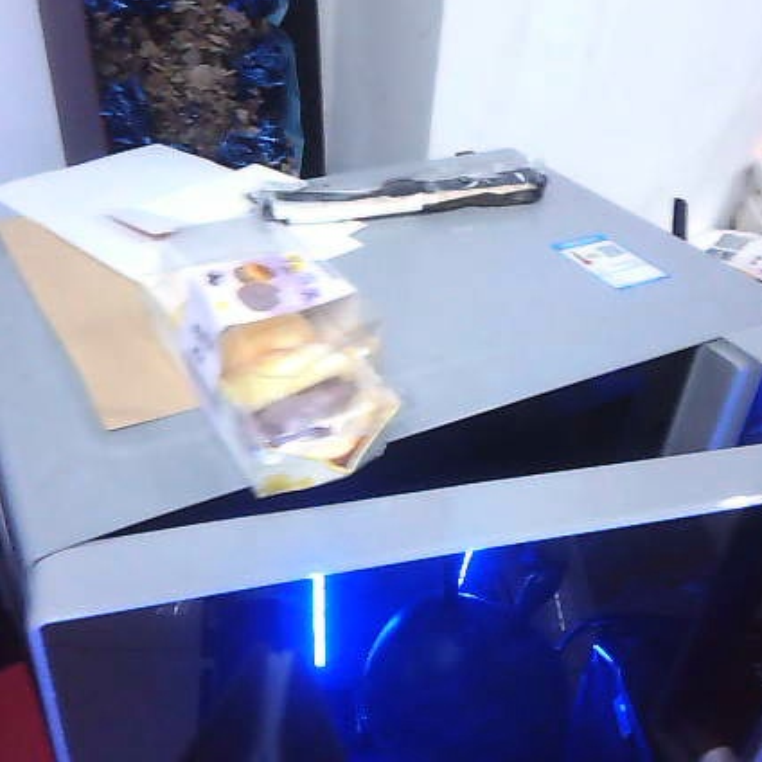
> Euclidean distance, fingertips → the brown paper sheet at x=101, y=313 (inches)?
14.3 in
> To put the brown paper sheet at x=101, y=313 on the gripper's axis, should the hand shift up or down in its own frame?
down
